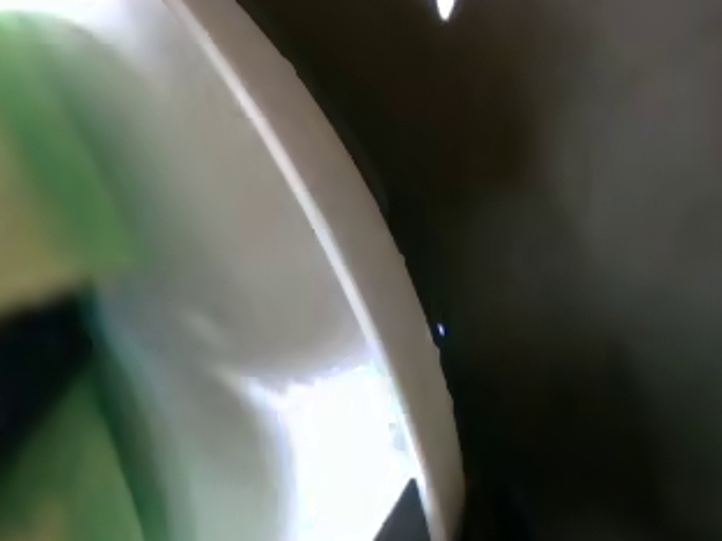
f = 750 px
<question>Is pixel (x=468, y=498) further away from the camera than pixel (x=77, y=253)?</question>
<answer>no</answer>
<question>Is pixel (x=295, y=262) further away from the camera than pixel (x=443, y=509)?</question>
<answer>yes</answer>
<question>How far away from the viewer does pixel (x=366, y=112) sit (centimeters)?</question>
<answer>9.3 cm</answer>
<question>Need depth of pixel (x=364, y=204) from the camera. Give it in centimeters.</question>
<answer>8.9 cm</answer>
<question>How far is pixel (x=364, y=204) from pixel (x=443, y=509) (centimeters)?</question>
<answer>3.5 cm</answer>
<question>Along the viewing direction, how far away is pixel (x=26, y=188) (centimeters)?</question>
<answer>10.6 cm</answer>
